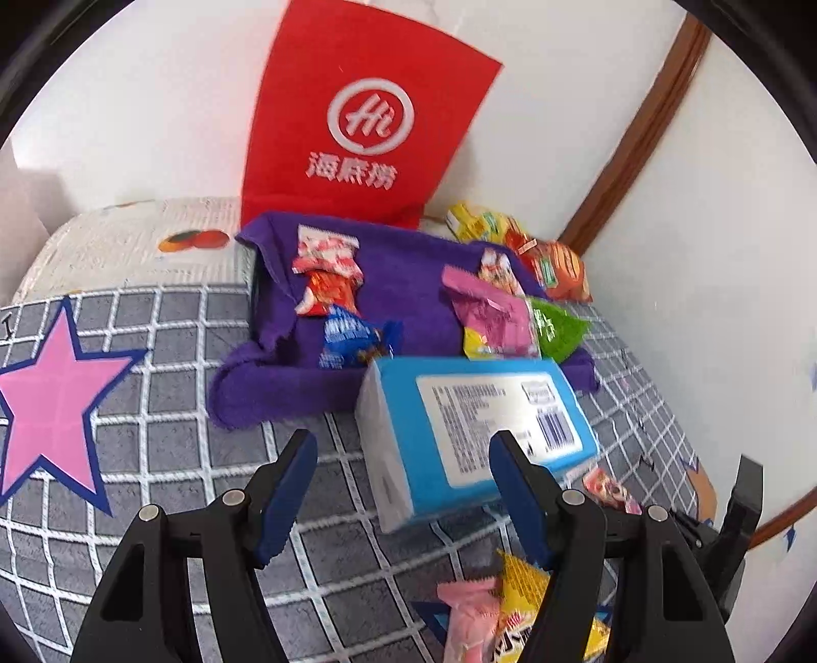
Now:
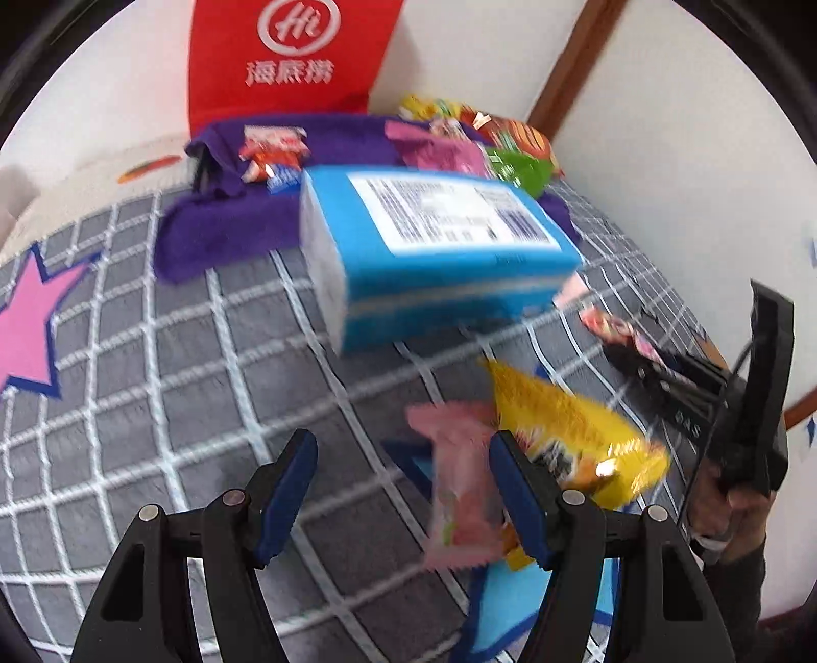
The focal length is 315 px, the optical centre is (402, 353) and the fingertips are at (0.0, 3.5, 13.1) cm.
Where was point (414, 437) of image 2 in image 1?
[438, 601]
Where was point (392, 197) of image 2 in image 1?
[454, 412]
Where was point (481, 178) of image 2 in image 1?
[525, 352]
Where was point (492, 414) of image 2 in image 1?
[499, 589]
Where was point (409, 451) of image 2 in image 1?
[432, 609]
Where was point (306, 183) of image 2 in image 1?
[373, 374]
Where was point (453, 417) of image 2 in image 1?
[470, 592]
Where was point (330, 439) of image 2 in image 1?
[374, 600]
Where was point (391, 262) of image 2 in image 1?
[447, 492]
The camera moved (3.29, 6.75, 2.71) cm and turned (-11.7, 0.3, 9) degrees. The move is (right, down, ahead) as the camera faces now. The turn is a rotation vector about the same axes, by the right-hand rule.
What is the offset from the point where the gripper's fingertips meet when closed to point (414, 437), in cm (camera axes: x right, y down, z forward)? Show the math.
In image 1: (438, 601)
Lens distortion: too large to triangulate
Estimated depth ≈ 13.6 cm
Right of the camera = (x - centre x) · depth / focal length = (414 - 402) · 13.6 / 315 = 0.5 cm
Down from the camera = (y - centre y) · depth / focal length = (437 - 353) · 13.6 / 315 = 3.6 cm
Offset = (right, down, depth) - fingertips = (0.5, 3.6, 13.6) - (0.0, 3.5, 13.1) = (0.5, 0.1, 0.5) cm
Would closing now pinch that exact spot? yes
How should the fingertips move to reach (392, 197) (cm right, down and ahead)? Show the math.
In image 1: (454, 412)
Lens distortion: too large to triangulate
Estimated depth ≈ 13.7 cm
Right of the camera ≈ -0.5 cm
Down from the camera ≈ -7.5 cm
Offset = (right, down, depth) - fingertips = (-0.5, -7.5, 13.7) - (0.0, 3.5, 13.1) = (-0.5, -11.0, 0.6) cm
Would closing now pinch that exact spot? no
